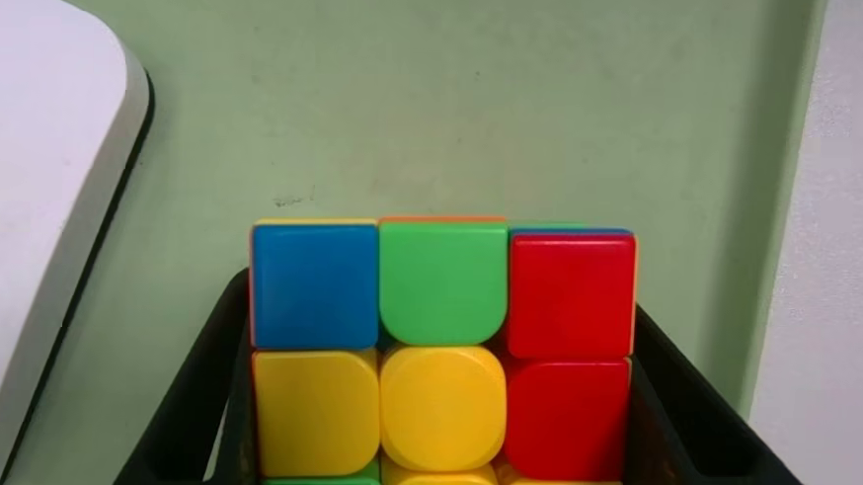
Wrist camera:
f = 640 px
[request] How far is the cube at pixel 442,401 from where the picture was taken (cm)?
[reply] 10.0
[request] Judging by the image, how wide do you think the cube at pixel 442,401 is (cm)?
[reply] 2.0
